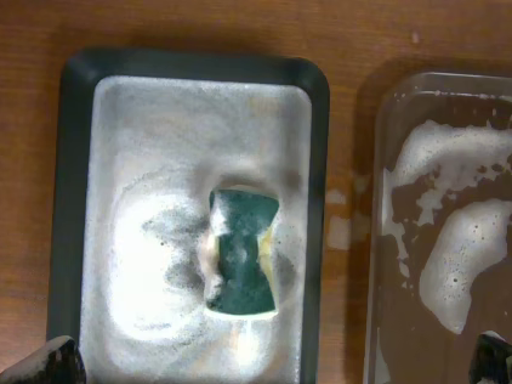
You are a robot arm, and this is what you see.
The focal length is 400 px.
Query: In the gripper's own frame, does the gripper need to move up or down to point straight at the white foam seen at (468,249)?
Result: down
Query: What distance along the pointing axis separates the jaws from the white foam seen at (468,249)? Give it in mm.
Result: 208 mm
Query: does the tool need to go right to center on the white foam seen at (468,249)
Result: yes
